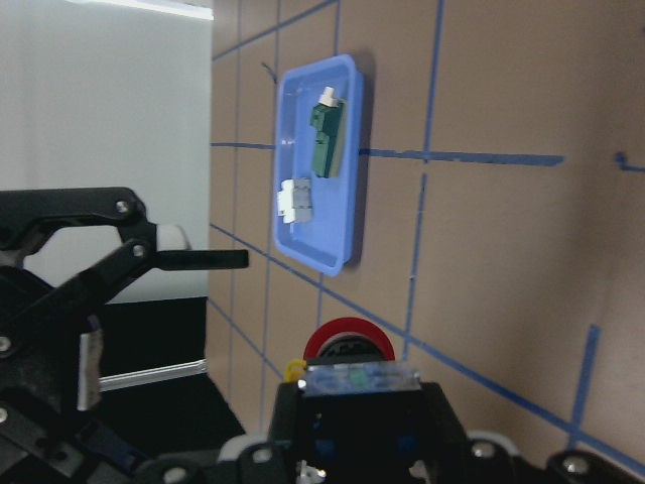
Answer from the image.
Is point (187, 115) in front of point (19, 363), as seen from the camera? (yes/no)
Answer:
No
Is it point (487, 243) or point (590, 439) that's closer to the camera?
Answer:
Point (590, 439)
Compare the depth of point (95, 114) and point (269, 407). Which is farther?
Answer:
Point (95, 114)
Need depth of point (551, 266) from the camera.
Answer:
Roughly 43.3 centimetres
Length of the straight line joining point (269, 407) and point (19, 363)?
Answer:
Roughly 91.0 centimetres
